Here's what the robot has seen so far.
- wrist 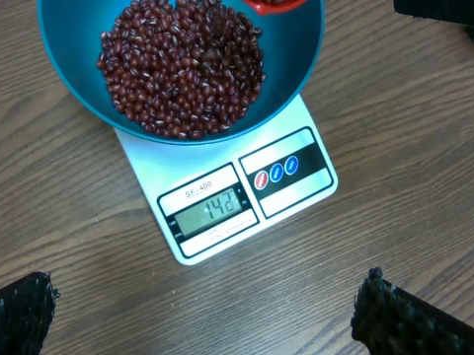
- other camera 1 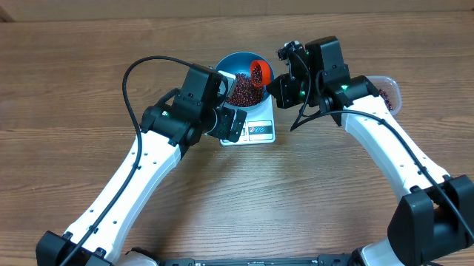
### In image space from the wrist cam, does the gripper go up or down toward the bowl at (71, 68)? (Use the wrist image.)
up

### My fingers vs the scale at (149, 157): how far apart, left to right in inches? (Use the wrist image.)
1.9 inches to the left

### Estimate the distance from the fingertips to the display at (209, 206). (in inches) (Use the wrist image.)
6.5 inches

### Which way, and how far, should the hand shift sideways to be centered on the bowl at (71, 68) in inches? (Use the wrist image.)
3.3 inches to the left

